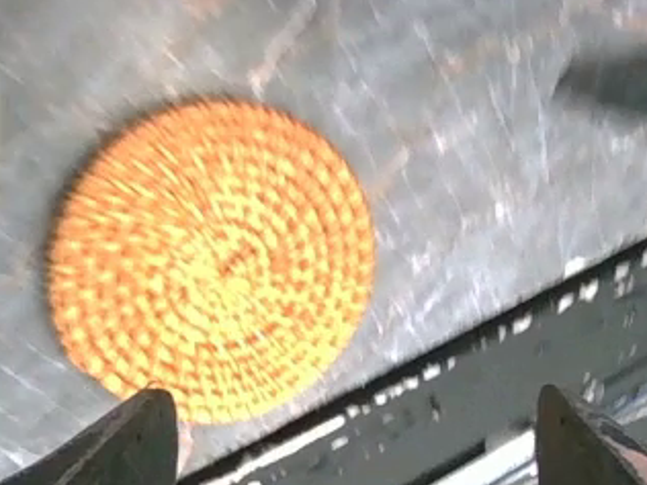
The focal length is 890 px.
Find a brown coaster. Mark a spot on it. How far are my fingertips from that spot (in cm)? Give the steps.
Where the fingertips would meet: pixel (352, 404), depth: about 14.9 cm
Brown coaster: pixel (213, 230), depth: about 25.6 cm
Forward = object depth - fingertip depth = 25.6 - 14.9 = 10.7 cm
Right of the fingertips: about -4.1 cm
Down from the fingertips: about -3.7 cm
Straight-line distance = sqrt(forward^2 + right^2 + down^2) = sqrt(10.7^2 + (-4.1)^2 + (-3.7)^2) = 12.0 cm
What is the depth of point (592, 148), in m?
0.33
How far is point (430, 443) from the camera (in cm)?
32.9
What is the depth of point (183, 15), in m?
0.24
